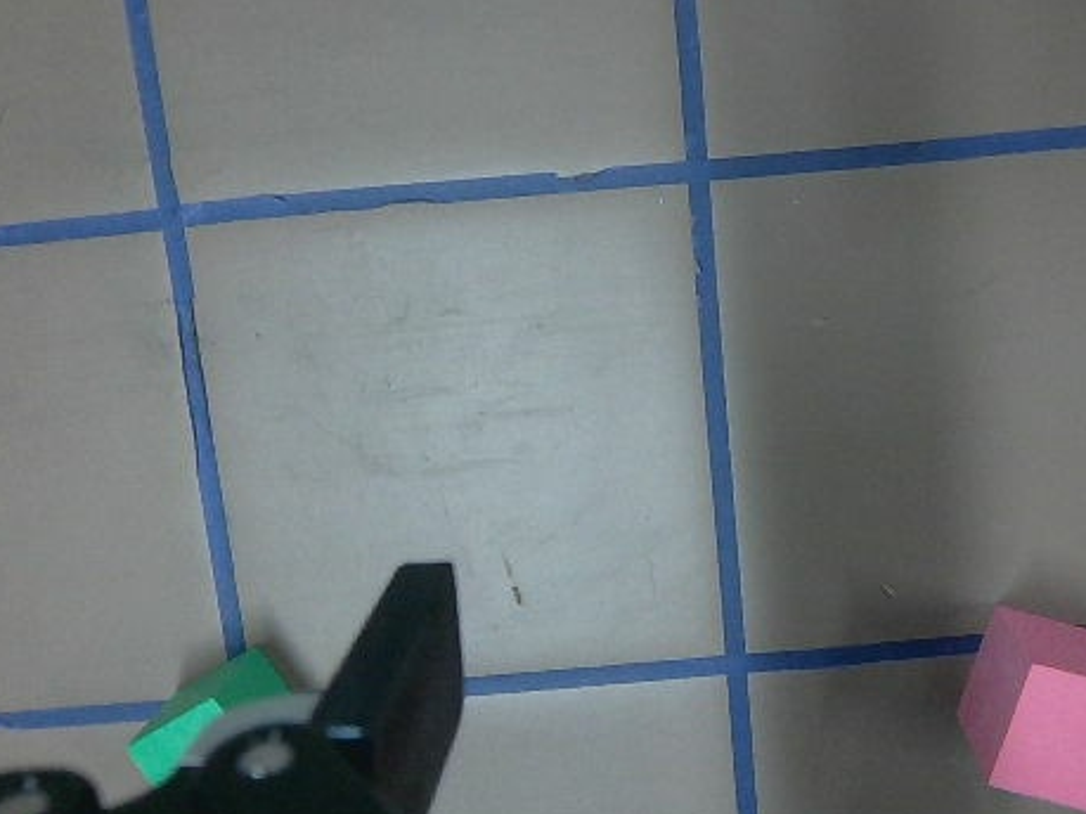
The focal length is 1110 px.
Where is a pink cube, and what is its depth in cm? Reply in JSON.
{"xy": [1051, 711], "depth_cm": 48.5}
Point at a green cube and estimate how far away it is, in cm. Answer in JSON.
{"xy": [202, 715], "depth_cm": 50.2}
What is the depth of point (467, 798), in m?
0.553
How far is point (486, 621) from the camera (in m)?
0.539
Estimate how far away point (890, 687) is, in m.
0.545
